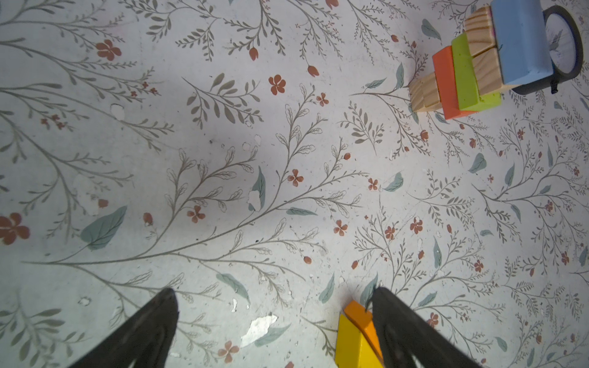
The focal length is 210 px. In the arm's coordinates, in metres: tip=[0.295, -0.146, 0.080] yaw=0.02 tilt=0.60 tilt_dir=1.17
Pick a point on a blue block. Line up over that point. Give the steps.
Blue block: pixel (518, 17)
Spot straight below the gripper: (249, 255)
Error right in the picture ~ 0.173 m
Error up in the picture ~ 0.160 m
Picture right, in the arm's axes = (cos(yaw), sin(yaw)) = (cos(0.02), sin(0.02)) = (1.000, 0.020)
Picture up, in the arm's axes = (-sin(yaw), cos(yaw)) = (-0.020, 1.000)
Move = error right * picture right + error up * picture up = 0.173 * (1.000, 0.020) + 0.160 * (-0.020, 1.000) = (0.170, 0.163) m
Target = tip + move = (0.295, -0.146) + (0.170, 0.163) = (0.465, 0.017) m
Length of the move = sqrt(0.170**2 + 0.163**2) = 0.236 m
Lined up to begin with (within 0.02 m)? 0.236 >= 0.02, so no
